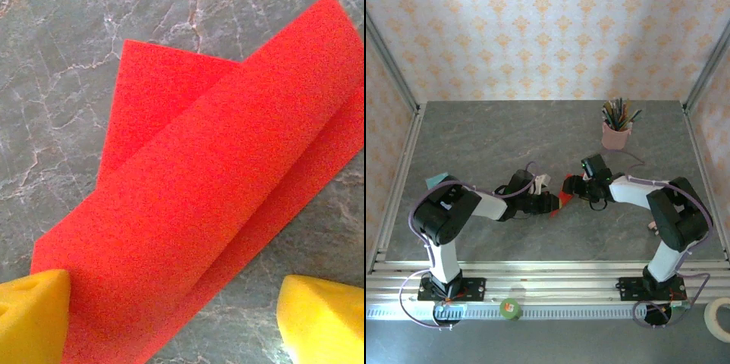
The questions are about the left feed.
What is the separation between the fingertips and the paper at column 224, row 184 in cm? 3.7
